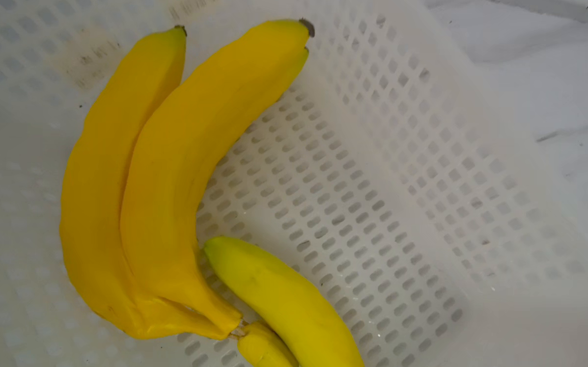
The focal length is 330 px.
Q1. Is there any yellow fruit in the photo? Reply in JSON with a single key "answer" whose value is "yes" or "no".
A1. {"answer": "yes"}

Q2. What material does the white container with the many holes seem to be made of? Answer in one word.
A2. Plastic

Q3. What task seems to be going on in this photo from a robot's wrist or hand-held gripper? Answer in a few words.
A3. Picking or placing bananas in a basket

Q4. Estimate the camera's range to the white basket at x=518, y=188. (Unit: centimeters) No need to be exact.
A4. About 16 cm

